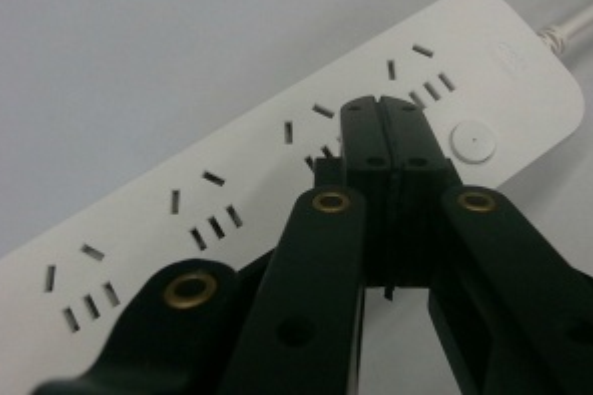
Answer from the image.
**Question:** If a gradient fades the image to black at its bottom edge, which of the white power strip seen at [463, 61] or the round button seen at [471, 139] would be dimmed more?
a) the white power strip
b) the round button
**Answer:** b

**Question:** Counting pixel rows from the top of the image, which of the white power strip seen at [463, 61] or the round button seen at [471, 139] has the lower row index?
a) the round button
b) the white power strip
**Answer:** b

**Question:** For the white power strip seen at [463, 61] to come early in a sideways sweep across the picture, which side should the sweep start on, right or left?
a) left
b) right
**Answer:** b

